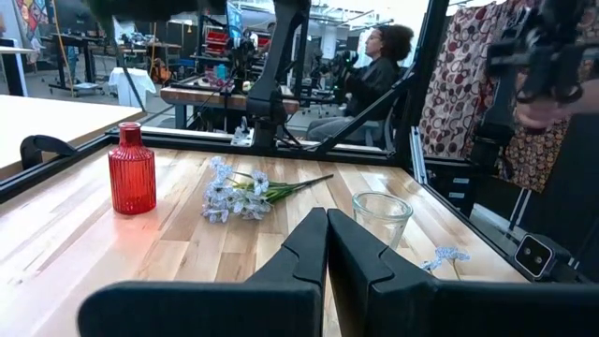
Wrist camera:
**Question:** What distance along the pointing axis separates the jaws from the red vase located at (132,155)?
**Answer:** approx. 30.8 cm

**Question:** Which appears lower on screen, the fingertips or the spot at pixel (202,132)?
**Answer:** the fingertips

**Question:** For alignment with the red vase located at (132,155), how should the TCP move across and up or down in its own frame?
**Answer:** 24.9 cm to the left; 6.9 cm down

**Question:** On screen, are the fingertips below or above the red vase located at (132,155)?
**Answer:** below

